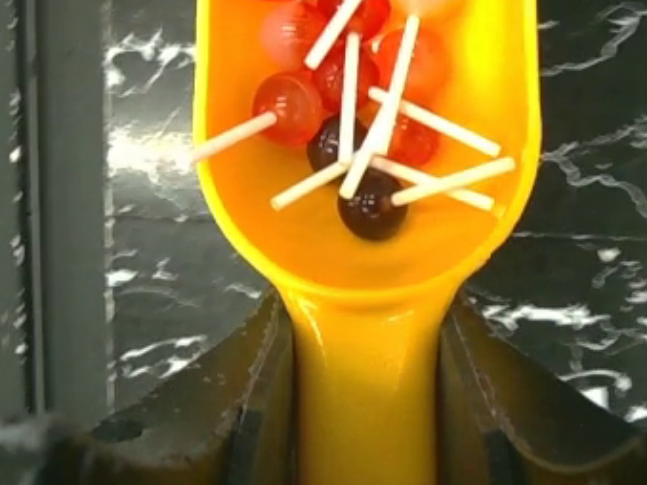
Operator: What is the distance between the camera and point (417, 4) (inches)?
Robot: 5.3
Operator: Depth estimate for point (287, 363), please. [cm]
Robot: 11.5
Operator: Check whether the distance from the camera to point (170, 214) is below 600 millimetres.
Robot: Yes.
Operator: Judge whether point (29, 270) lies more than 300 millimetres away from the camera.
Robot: Yes.
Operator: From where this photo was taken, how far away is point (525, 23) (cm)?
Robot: 12.1
